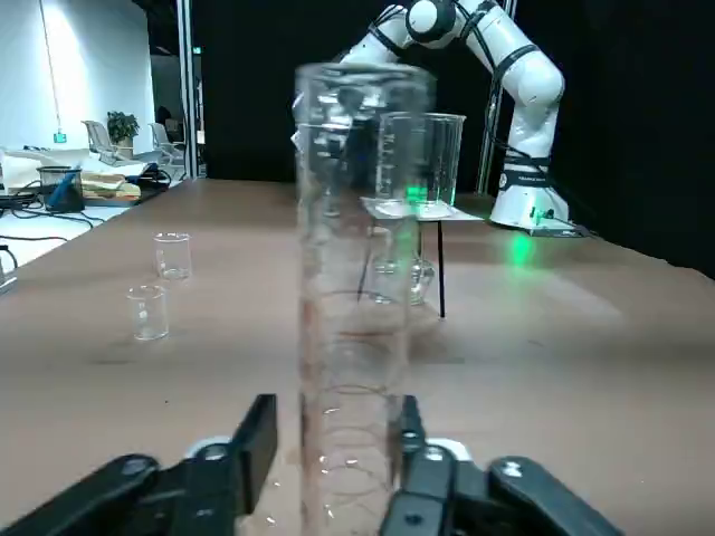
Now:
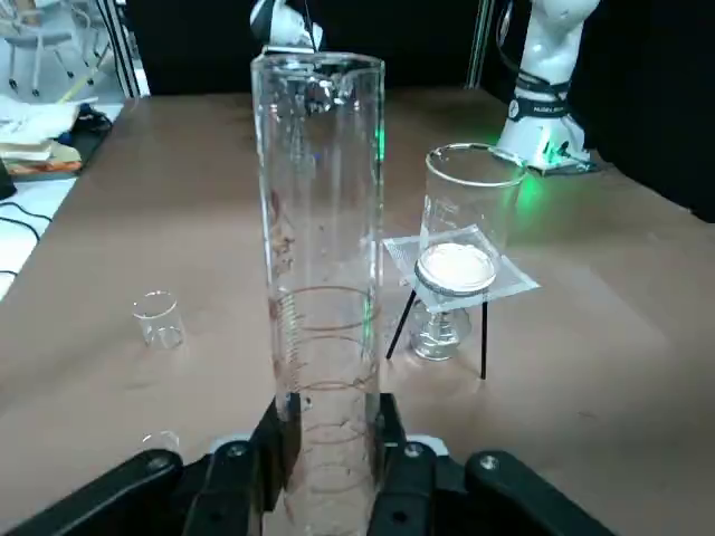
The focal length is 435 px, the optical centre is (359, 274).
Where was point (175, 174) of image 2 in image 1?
[213, 211]
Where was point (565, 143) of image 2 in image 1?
[551, 210]
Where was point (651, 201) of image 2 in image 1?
[630, 253]
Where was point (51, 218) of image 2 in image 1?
[106, 220]
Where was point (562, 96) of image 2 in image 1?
[543, 169]
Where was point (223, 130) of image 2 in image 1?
[260, 196]
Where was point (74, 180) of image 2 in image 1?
[129, 208]
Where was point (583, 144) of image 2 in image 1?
[568, 216]
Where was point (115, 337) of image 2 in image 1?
[133, 271]
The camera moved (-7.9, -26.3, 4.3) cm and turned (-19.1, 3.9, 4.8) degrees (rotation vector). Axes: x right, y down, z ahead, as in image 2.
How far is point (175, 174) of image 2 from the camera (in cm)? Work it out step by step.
In image 1: (213, 211)
Lens distortion: small
Corrected for the turn = (213, 211) rotated by (19.1, -3.9, -4.8) degrees = (149, 61)
Shift in y = 61 − 174 = -113 px
Pixels from centre = 61 − 274 = -213 px
Depth = (focal length × move down − pixels from centre × move ahead) / shift = (435 × (-26.3) − (-213) × 4.3) / (-113) = (-11440.5 − (-915.9)) / (-113) = -10524.6 / (-113) = 93.1 cm
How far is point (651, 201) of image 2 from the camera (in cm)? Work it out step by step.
In image 1: (630, 253)
Lens distortion: small
Corrected for the turn = (630, 253) rotated by (19.1, -3.9, -4.8) degrees = (602, 80)
Shift in y = 80 − 201 = -121 px
Pixels from centre = 80 − 274 = -194 px
Depth = (focal length × move down − pixels from centre × move ahead) / shift = (435 × (-26.3) − (-194) × 4.3) / (-121) = (-11440.5 − (-834.2)) / (-121) = -10606.3 / (-121) = 87.7 cm
